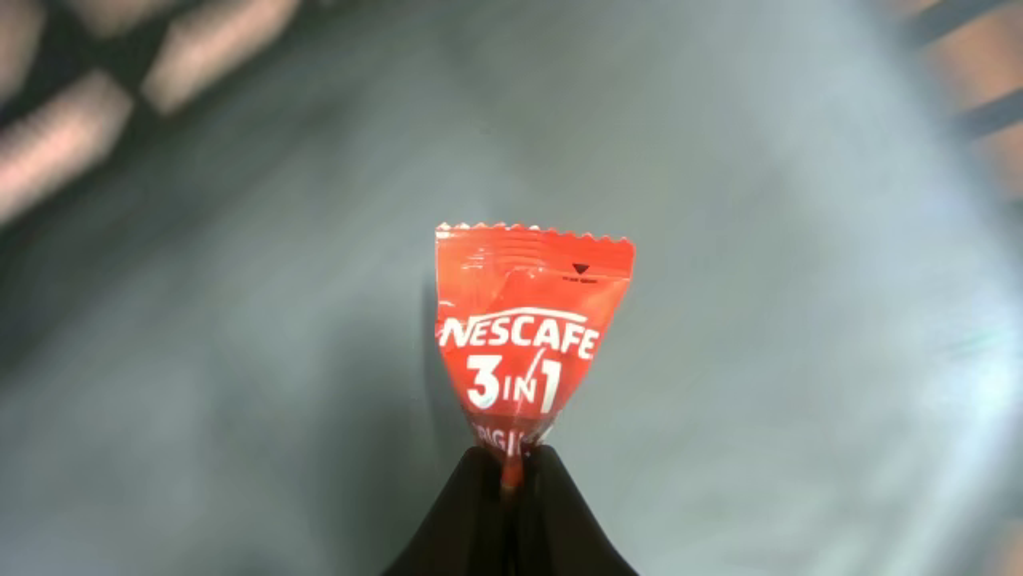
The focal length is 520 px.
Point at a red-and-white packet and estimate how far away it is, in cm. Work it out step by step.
Position in the image: (531, 280)
Endpoints: (532, 446), (535, 228)
Span in pixels = sqrt((535 - 532)**2 + (446 - 228)**2) = 218 px
Physical span ~ 3.6 cm
Depth = focal length * physical span / span in pixels = 520 * 3.6 / 218 = 8.6 cm
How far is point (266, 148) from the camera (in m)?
0.11
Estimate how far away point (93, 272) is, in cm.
9.6
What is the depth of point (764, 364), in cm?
14.8
